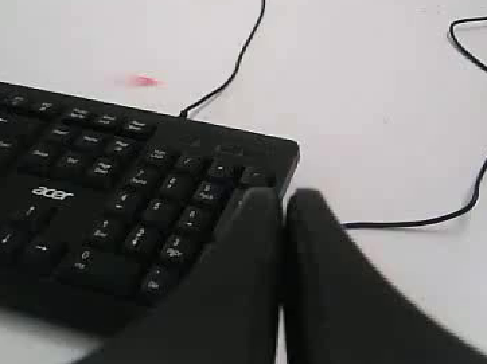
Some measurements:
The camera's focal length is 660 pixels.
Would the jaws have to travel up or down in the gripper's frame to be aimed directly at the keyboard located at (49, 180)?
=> Down
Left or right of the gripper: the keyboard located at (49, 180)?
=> Left
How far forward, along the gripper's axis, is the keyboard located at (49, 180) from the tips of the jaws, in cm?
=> Roughly 21.3 centimetres
